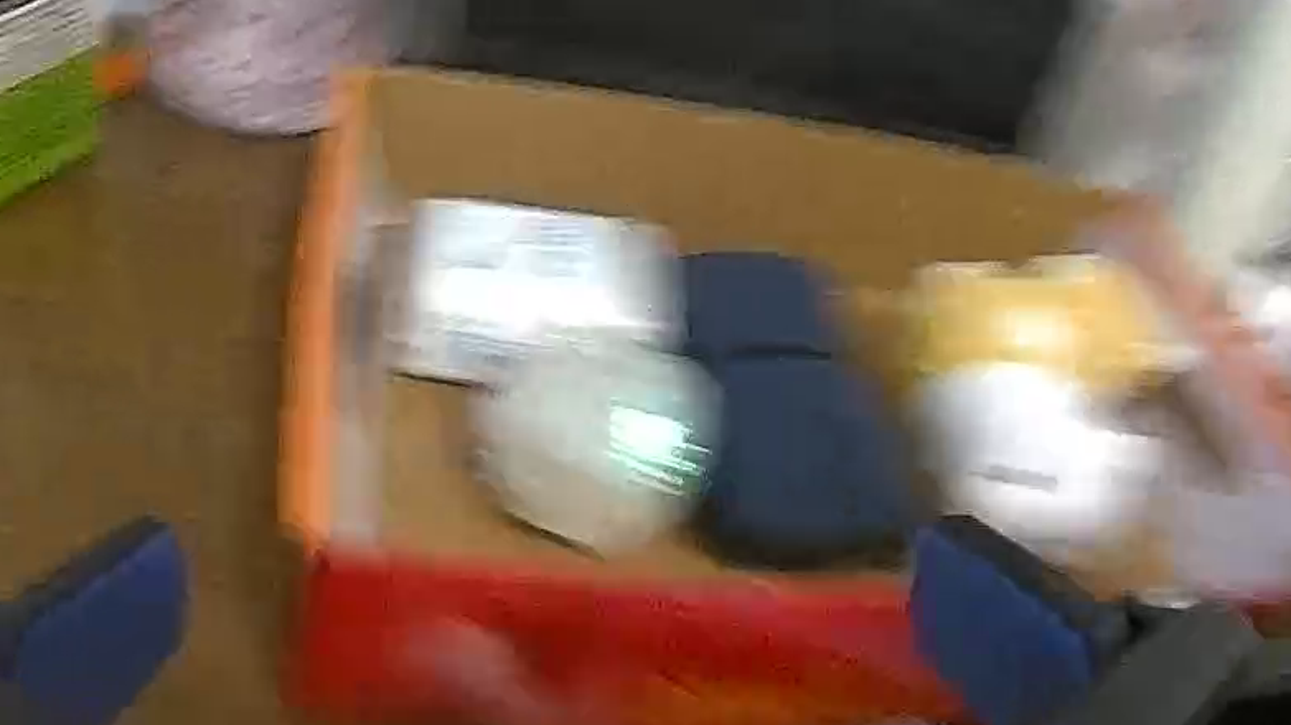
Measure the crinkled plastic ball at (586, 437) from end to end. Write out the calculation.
Real span ≈ 6.7 cm
Opposite edges: (478, 397), (701, 479)
Span in the image = √((701 - 478)² + (479 - 397)²) = 238 px
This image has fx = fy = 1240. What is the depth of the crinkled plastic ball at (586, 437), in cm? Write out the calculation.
Distance from the camera = focal length × real span / span in the image = 1240 × 6.7 / 238 = 34.9 cm
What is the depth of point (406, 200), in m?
0.454
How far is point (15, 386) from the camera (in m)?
0.357
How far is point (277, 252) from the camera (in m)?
0.443
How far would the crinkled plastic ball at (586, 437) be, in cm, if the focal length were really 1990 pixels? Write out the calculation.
Distance from the camera = focal length × real span / span in the image = 1990 × 6.7 / 238 = 56.0 cm
